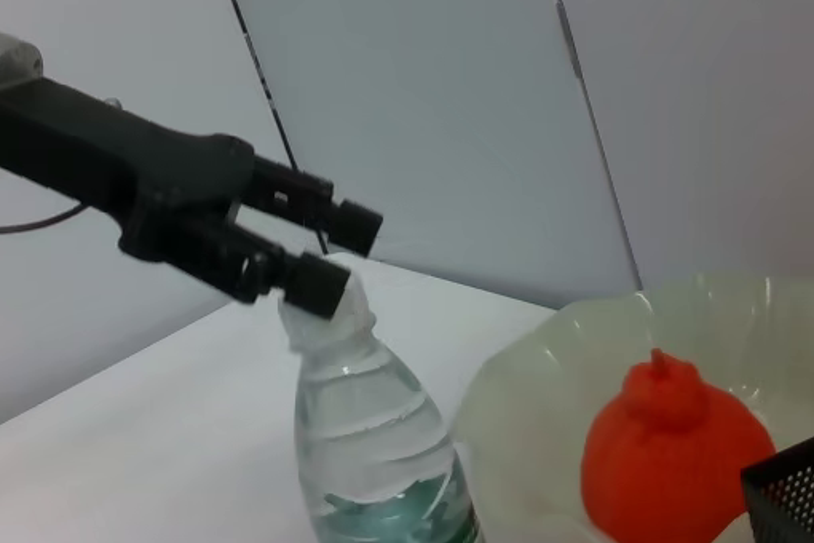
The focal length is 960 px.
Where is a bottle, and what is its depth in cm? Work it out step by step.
Location: (367, 449)
Edges: (294, 443), (434, 403)
Size in pixels = sqrt((434 - 294)^2 + (443 - 403)^2) = 146 px
Actual size ≈ 5.3 cm
Depth = focal length * actual size / size in pixels = 960 * 5.3 / 146 = 34.8 cm
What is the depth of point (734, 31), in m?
0.477
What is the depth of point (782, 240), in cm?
50.3
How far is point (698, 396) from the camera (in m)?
0.409
